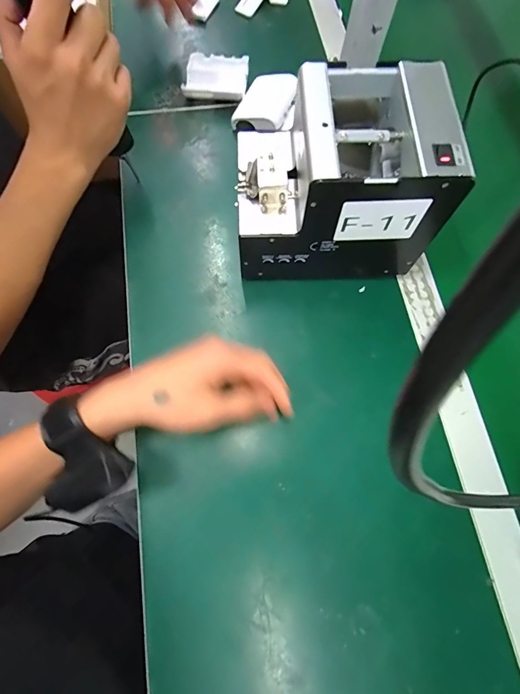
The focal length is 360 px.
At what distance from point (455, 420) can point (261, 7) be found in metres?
0.637

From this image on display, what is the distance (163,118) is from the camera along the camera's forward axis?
46.9 centimetres

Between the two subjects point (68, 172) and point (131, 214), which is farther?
point (131, 214)

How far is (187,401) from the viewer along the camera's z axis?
0.288 meters

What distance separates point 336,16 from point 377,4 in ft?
0.739

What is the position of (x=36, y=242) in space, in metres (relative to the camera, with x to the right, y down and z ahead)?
(-0.209, -0.098, 0.340)

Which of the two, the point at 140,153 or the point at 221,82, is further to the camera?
the point at 221,82

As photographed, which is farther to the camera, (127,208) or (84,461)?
(127,208)

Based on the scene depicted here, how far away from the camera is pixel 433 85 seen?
0.294 metres

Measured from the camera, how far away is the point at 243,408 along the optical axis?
0.309 m

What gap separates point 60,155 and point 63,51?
79 millimetres

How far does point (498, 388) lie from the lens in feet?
1.926

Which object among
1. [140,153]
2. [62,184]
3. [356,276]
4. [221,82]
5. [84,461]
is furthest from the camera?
[221,82]

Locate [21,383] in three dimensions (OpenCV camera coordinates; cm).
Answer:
(-33.7, 5.2, 51.3)

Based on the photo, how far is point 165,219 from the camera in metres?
0.440

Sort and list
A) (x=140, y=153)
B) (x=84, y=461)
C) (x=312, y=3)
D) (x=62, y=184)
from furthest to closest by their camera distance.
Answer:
(x=312, y=3) → (x=140, y=153) → (x=62, y=184) → (x=84, y=461)

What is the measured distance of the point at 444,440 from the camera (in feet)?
1.180

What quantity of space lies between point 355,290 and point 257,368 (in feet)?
0.542

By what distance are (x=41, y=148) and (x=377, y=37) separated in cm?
40.3

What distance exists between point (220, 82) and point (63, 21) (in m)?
0.257

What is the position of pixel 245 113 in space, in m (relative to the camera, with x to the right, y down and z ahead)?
(-0.018, -0.291, 0.453)

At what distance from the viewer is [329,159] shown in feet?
0.904

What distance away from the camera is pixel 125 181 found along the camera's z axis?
0.439m
